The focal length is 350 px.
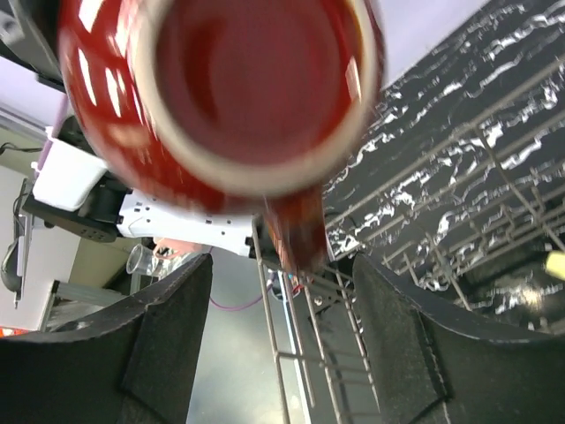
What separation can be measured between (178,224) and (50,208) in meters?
0.162

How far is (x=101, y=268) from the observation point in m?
2.509

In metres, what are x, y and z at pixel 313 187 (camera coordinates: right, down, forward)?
(0.008, -0.008, 0.096)

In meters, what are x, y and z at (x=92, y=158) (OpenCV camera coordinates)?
(-0.200, -0.059, 0.354)

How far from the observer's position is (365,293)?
127 mm

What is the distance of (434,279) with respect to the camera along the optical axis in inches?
17.90

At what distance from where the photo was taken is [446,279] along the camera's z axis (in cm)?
44.4

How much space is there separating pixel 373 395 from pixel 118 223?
421 mm

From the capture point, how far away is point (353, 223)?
0.590m

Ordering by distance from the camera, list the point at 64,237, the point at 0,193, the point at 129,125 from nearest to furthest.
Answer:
1. the point at 129,125
2. the point at 0,193
3. the point at 64,237

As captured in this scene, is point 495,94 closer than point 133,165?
No

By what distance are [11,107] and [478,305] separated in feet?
2.721

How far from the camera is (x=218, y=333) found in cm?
72.5

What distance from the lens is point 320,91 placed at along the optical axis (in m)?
0.095

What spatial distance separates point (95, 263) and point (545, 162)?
2704 millimetres

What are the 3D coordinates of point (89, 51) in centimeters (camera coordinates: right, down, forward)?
(-5.6, -4.7, 9.8)

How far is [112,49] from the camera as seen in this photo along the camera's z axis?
0.093m

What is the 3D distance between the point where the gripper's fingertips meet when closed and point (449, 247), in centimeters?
37.9

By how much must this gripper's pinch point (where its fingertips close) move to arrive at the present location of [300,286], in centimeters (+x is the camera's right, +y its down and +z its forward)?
(2.7, 10.4, 45.6)

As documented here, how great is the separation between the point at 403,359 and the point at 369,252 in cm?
46.8

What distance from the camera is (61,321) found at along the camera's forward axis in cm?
209.4

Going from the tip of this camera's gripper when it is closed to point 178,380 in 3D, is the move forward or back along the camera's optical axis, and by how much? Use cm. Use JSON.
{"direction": "back", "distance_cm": 4.7}

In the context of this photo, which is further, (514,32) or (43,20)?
(514,32)

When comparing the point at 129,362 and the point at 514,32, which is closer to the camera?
the point at 129,362

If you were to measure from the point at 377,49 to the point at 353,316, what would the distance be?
1.557 ft

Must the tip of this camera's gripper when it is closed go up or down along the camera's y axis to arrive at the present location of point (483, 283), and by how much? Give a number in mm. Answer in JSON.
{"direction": "down", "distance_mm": 62}

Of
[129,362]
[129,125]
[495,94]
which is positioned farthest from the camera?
[495,94]
